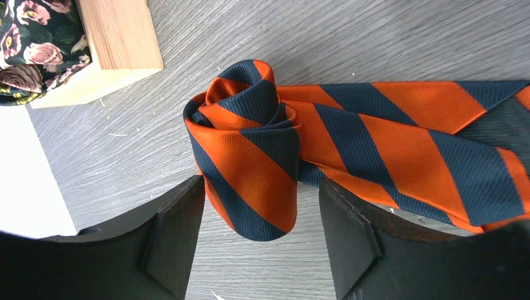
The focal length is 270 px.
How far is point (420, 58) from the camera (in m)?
0.125
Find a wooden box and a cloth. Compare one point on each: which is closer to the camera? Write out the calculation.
Wooden box: at (116, 20), depth: about 19.5 cm
Cloth: at (365, 134), depth: about 13.8 cm
Compare the depths: 13.8 < 19.5
Answer: cloth
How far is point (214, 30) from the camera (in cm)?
18.7
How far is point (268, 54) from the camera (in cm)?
16.9
